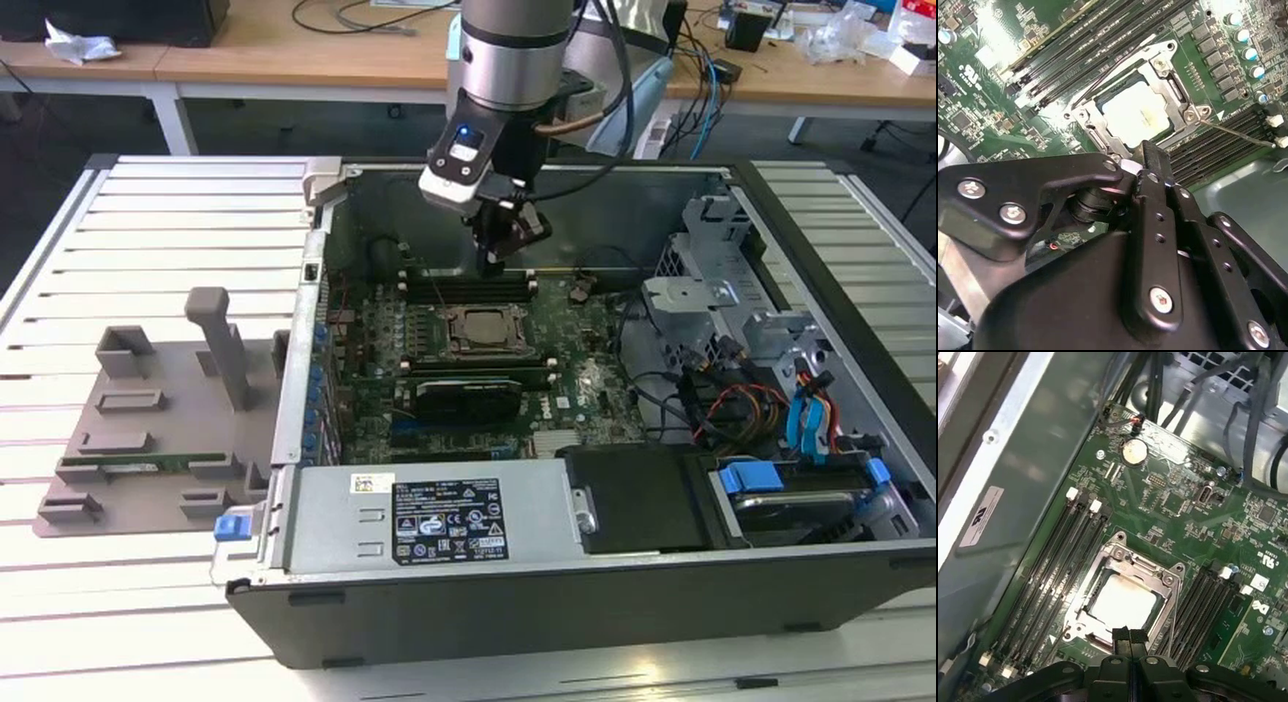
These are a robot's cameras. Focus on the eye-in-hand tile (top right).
**Question:** I wonder if point [1173, 244] is further away from the camera than the cpu at [1138, 109].
**Answer:** no

**Question:** I wonder if point [944, 105] is further away from the camera than point [1155, 211].
**Answer:** yes

**Question:** Point [1038, 12] is how far from the camera? Give it in centimeters.
**Answer:** about 20.0 centimeters

**Question:** What's the straight distance from the cpu at [1138, 109] over to point [1038, 12]? Give it in centimeters.
**Answer:** about 9.7 centimeters

